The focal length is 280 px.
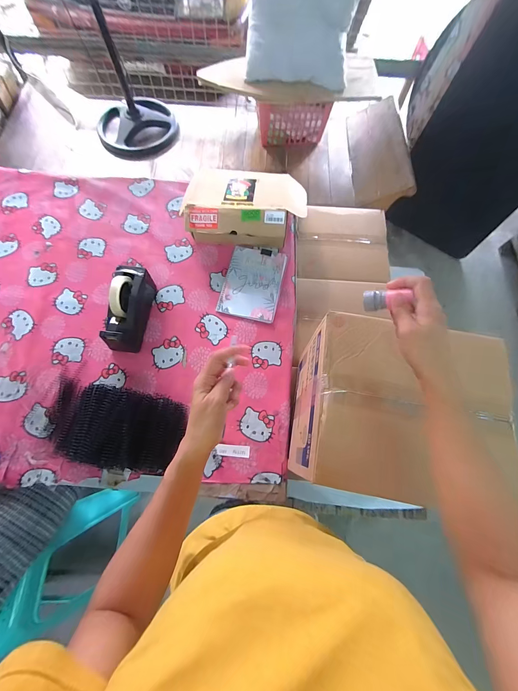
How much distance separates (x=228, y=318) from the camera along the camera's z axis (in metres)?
0.786

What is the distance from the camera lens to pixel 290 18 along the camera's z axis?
127.0 centimetres

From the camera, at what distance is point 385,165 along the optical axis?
145.9cm

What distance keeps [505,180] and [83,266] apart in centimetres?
217.0

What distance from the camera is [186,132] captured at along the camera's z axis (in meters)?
1.677

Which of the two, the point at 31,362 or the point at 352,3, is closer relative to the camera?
the point at 31,362

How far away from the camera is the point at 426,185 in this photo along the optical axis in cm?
185.9

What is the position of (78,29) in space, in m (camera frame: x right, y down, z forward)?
(-0.925, -1.621, 1.443)

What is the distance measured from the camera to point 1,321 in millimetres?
781

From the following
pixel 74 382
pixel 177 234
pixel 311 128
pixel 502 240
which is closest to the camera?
pixel 74 382

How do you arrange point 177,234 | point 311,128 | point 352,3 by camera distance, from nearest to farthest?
point 177,234
point 352,3
point 311,128

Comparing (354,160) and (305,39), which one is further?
(354,160)

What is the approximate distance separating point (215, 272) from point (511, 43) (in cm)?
177.9

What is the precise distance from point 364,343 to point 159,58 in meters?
2.106

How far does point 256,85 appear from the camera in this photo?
4.685 ft

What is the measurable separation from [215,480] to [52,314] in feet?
2.086

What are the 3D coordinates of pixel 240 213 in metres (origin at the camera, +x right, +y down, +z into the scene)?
(-0.051, -0.350, 0.754)

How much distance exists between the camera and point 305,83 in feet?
4.539

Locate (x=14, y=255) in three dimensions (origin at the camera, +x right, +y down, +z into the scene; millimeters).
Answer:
(-761, -279, 869)

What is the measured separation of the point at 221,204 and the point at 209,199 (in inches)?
1.66

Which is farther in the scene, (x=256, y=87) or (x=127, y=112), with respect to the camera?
(x=127, y=112)

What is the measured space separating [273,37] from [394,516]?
7.304 feet

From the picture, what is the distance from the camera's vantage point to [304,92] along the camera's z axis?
1.413 meters
